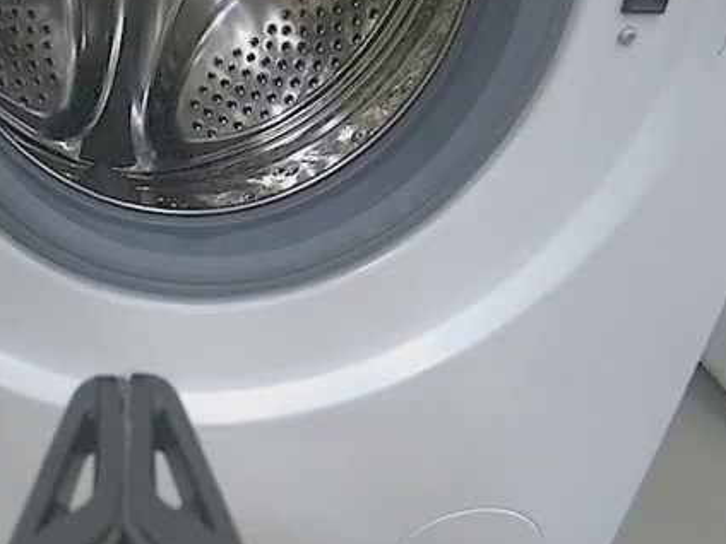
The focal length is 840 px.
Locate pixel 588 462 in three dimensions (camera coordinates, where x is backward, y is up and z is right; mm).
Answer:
(-602, -129, 145)

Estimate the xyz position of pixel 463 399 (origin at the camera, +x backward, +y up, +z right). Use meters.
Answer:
(-0.544, -0.080, 0.058)

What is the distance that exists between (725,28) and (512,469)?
287 mm

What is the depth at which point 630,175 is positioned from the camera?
502 mm

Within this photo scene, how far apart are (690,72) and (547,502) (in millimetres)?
294

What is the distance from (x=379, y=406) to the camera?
53.0cm

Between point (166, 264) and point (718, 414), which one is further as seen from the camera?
point (718, 414)

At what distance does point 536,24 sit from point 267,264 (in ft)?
0.591

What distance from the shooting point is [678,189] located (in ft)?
1.647

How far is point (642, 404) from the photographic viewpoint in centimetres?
58.4

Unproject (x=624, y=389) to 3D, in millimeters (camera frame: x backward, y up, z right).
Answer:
(-573, -75, 157)

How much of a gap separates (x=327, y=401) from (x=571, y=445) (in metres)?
0.173

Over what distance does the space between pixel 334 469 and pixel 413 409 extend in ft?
0.213

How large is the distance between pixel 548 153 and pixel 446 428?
17.9 centimetres

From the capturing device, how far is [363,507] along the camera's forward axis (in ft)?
1.880

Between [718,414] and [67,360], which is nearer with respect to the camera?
[67,360]

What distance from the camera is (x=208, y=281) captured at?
0.476m

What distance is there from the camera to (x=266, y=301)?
0.491 meters

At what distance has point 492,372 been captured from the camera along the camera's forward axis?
538 mm

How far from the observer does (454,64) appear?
484 mm
